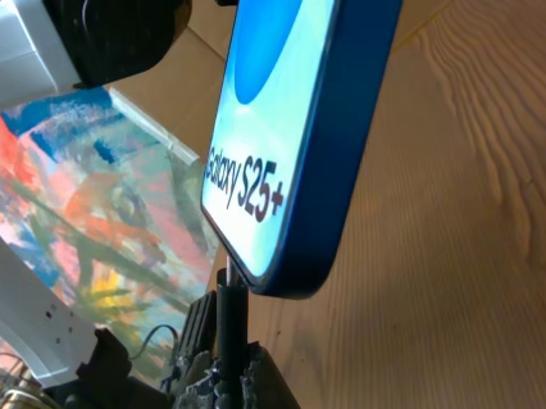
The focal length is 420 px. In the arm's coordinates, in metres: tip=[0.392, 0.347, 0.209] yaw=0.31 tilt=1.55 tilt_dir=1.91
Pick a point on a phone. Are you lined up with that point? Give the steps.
Phone: at (291, 153)
Spot straight below the gripper: below the picture
Offset right in the picture ≈ 0.049 m
Offset up in the picture ≈ -0.021 m (measured parallel to the ground, though from here the point appears above the landing spot)
Picture right, in the arm's axes = (cos(yaw), sin(yaw)) = (cos(0.31), sin(0.31)) = (0.952, 0.305)
Picture up, in the arm's axes = (-sin(yaw), cos(yaw)) = (-0.305, 0.952)
Move = offset right * picture right + offset up * picture up = 0.049 * (0.952, 0.305) + (-0.021) * (-0.305, 0.952) = (0.053, -0.005) m
Goal = tip + move = (0.392, 0.347) + (0.053, -0.005) = (0.445, 0.342) m
Distance to move = sqrt(0.053^2 + (-0.005)^2) = 0.053 m
Lined up (within 0.02 m)? 0.053 >= 0.02, so no
